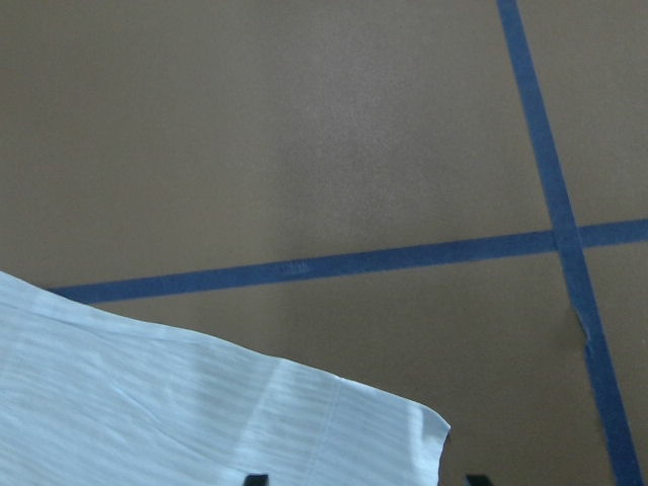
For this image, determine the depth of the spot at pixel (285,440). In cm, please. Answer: Depth: 19.2 centimetres.
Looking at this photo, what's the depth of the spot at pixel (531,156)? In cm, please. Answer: It's roughly 21.9 centimetres from the lens.
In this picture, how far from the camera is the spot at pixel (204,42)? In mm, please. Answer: That's 266 millimetres.
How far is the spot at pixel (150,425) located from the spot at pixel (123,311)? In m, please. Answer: Around 0.054 metres, point to point.
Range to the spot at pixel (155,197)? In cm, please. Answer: Around 23.8 centimetres.
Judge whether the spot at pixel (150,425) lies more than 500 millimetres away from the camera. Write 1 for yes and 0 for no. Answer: 0
